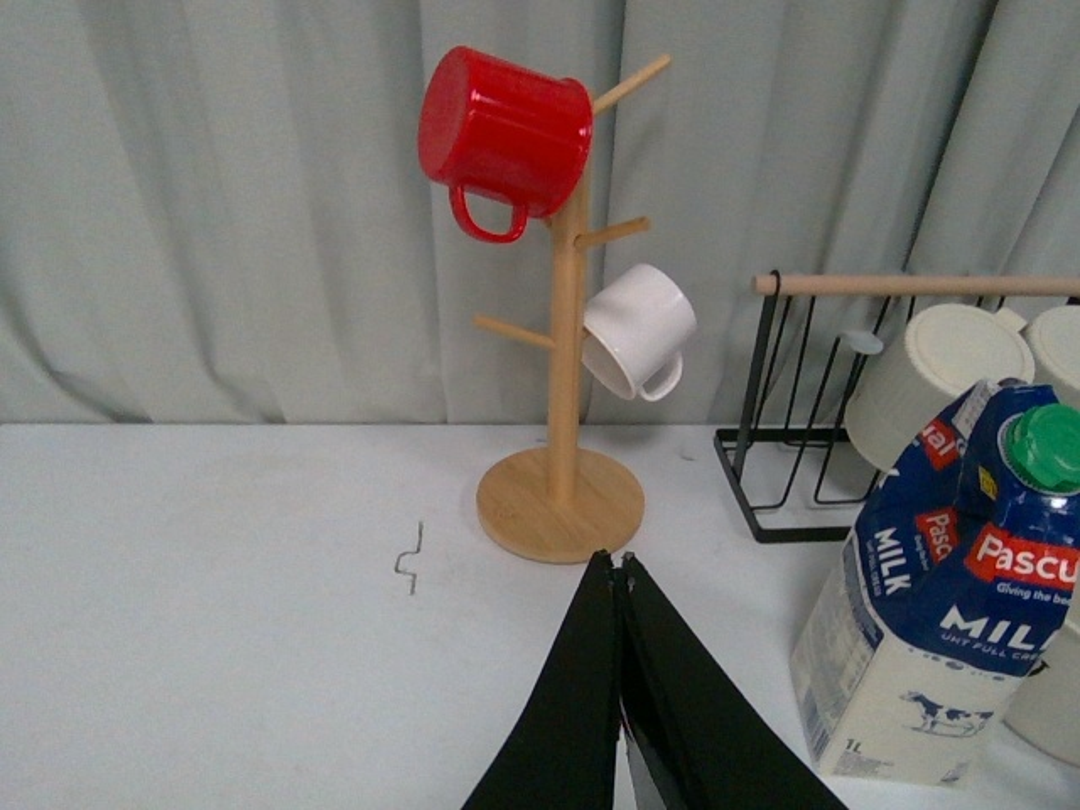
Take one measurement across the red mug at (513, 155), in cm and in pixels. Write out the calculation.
Real size ≈ 8.8 cm
Edge pixels: (419, 127), (581, 175)
Size in the image = √((581 - 419)² + (175 - 127)²) = 169 px
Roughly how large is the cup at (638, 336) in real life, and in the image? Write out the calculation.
Real size ≈ 8.3 cm
Edge pixels: (597, 378), (682, 293)
Size in the image = √((682 - 597)² + (378 - 293)²) = 120 px
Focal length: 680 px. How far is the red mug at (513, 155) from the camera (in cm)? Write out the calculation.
Depth = focal length × real size / size in the image = 680 × 8.8 / 169 = 35.4 cm
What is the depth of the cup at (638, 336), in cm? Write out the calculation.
Depth = focal length × real size / size in the image = 680 × 8.3 / 120 = 47.0 cm
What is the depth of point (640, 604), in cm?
8.5
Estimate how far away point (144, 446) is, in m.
0.57
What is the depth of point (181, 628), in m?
0.41
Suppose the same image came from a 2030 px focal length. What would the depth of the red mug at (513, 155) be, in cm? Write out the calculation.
Depth = focal length × real size / size in the image = 2030 × 8.8 / 169 = 105.7 cm
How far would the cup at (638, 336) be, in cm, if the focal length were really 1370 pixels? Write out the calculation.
Depth = focal length × real size / size in the image = 1370 × 8.3 / 120 = 94.8 cm
